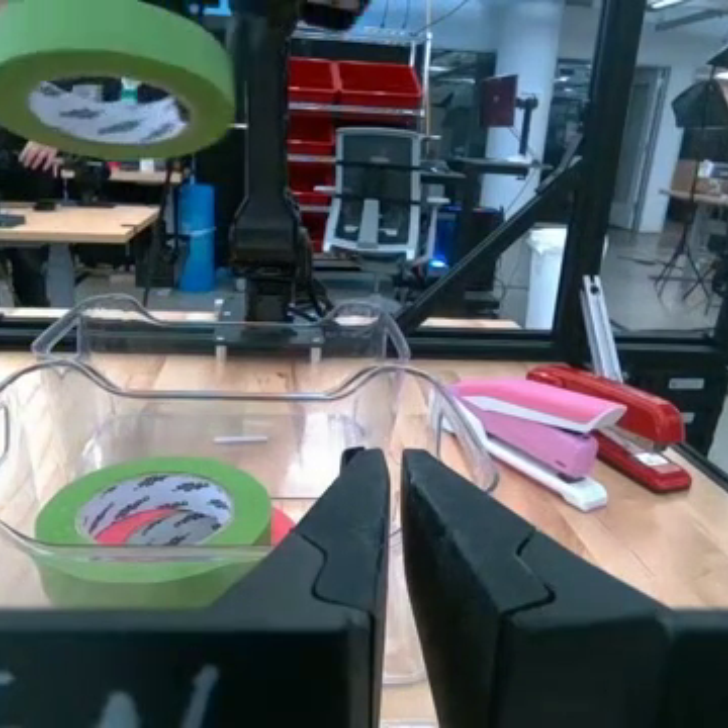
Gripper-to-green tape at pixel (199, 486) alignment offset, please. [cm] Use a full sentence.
Depth aside, aligning with the green tape at pixel (199, 486) needs a move of 9.1 cm to the left and 13.6 cm down.
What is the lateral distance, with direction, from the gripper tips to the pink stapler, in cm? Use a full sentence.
The horizontal offset in the image from the tool tip to the pink stapler is 14.2 cm to the right.
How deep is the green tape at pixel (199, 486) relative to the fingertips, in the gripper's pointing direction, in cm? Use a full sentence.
Looking down the gripper's axis, the fingertips are behind the green tape at pixel (199, 486) by 23.6 cm.
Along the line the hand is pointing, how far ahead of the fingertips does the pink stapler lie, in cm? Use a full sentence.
Along the gripper's pointing direction, the pink stapler lies ahead of the fingertips by 35.5 cm.
